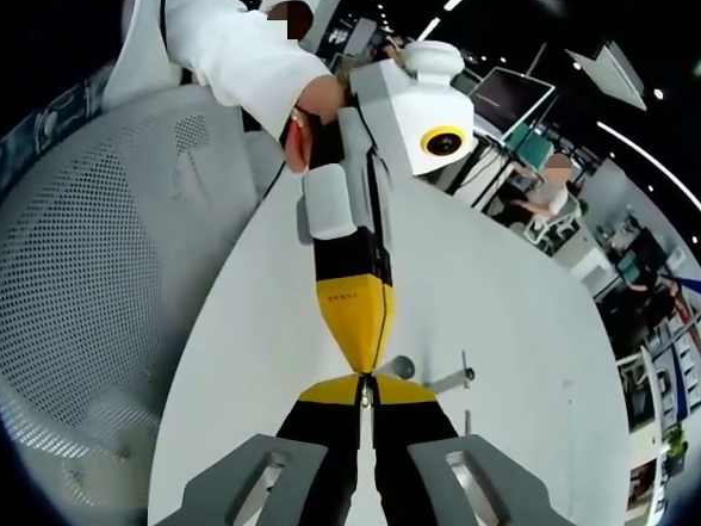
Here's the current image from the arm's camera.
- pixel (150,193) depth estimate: 16.1cm
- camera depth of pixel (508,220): 193.2cm
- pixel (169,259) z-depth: 19.6cm
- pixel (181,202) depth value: 19.8cm
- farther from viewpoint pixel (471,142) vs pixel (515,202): pixel (515,202)
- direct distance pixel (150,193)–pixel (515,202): 230.0cm
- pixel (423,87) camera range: 10.6cm
